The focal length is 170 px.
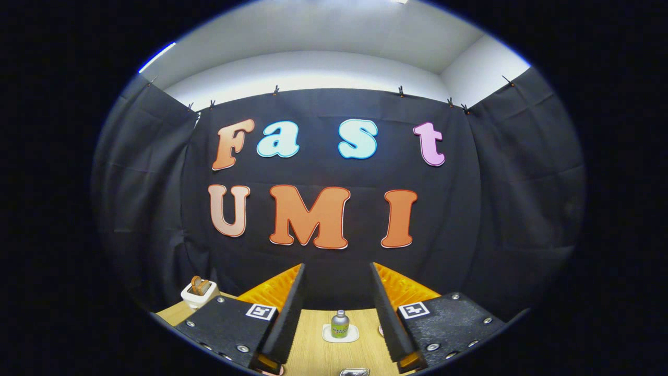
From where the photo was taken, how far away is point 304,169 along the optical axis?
71.4cm

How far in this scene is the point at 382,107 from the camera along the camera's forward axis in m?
0.74

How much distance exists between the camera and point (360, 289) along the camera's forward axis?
0.68 metres

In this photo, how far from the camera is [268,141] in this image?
28.70 inches

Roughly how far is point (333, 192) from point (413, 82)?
120.1 centimetres

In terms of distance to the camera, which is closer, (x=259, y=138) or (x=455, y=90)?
(x=259, y=138)

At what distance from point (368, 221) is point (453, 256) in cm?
53.3

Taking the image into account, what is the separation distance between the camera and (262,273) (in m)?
0.69

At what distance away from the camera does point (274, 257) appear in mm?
695

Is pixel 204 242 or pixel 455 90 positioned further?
pixel 455 90

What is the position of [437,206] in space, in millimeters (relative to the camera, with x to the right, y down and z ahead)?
(464, 62, 709)

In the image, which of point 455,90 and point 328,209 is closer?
point 328,209

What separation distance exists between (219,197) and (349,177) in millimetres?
656

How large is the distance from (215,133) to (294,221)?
0.76m

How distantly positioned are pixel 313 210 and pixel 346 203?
0.14 metres

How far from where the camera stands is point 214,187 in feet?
2.38

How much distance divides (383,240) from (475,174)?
667 mm

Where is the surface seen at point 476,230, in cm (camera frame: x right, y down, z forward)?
(76.0, 22.5, 69.7)

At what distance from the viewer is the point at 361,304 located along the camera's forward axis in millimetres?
677

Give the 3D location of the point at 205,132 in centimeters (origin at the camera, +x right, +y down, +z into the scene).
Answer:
(-82.8, -44.4, 75.8)

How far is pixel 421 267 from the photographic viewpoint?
699 millimetres
